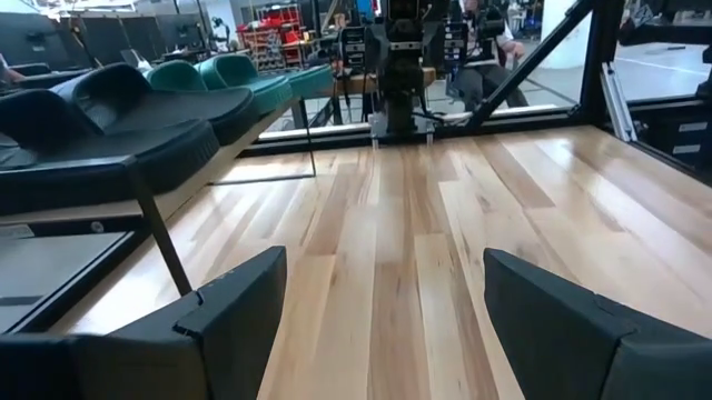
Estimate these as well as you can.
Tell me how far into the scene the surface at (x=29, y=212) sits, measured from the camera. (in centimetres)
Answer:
around 23.1 cm
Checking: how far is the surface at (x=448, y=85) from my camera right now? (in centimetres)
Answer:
around 68.6 cm
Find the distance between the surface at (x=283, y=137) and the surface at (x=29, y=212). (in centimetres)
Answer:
around 61.5 cm
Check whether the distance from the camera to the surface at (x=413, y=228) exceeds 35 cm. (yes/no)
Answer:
yes
